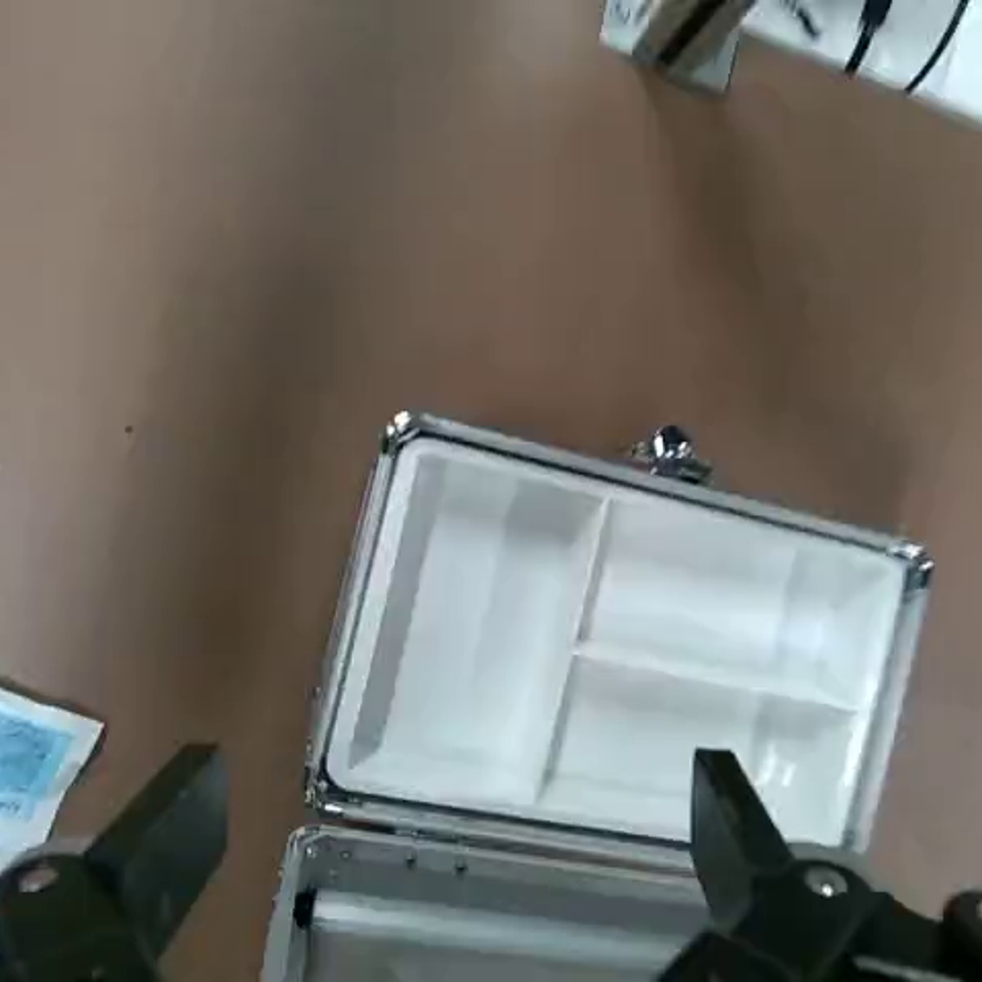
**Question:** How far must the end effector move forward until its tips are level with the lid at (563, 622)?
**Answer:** 7.7 inches.

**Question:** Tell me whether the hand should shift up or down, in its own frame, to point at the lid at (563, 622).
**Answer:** Down.

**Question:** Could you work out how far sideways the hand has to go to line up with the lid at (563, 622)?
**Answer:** Right: 1.2 inches.

